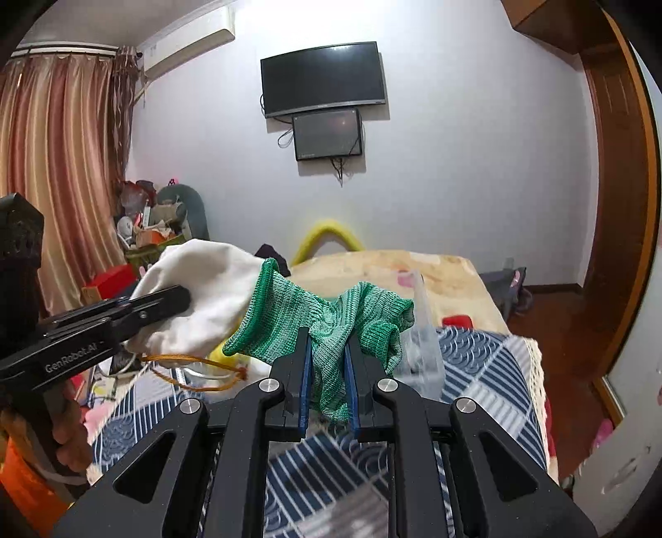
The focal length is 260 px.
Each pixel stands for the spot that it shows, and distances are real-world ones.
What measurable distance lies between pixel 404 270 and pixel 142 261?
5.177 ft

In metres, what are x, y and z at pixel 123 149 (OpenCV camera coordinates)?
(-1.652, -1.033, 1.424)

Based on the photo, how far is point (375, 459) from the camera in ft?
0.581

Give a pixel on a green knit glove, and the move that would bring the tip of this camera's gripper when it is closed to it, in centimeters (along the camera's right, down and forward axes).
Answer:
(331,327), offset (0.2, -1.2, -1.3)

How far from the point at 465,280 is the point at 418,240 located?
0.846 meters

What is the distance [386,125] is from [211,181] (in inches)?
47.68

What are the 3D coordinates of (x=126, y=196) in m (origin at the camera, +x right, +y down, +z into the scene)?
(-1.534, -0.612, 1.480)

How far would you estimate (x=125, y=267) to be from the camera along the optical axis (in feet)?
3.186

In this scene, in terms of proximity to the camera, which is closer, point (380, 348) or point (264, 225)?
point (380, 348)

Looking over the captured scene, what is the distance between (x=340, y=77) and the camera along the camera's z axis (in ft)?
3.724

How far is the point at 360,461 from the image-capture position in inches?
7.01

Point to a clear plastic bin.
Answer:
[424, 331]

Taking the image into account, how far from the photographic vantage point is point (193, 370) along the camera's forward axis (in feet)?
0.708

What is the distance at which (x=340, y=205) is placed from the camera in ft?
5.019

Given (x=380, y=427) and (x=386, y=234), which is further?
(x=386, y=234)

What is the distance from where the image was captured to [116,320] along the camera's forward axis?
0.313 ft

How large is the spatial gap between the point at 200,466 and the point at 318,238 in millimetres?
1608

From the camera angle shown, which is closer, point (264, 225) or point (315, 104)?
point (315, 104)

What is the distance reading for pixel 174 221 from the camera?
152.8 cm
